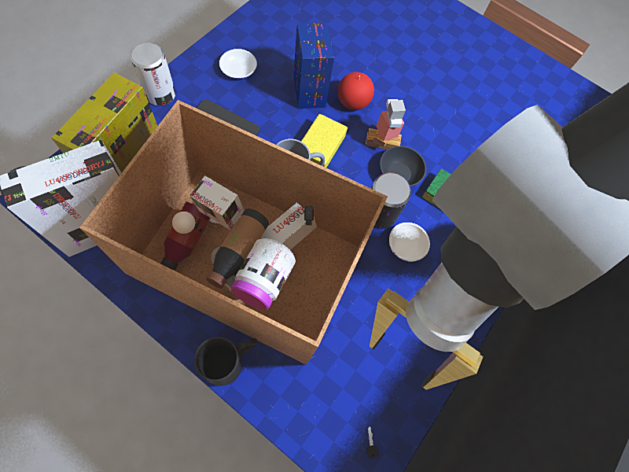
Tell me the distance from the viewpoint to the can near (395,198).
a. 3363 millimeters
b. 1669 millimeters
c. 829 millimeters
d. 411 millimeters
c. 829 millimeters
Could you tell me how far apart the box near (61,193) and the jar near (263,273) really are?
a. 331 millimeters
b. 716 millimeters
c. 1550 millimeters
a. 331 millimeters
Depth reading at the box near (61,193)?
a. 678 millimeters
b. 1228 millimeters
a. 678 millimeters
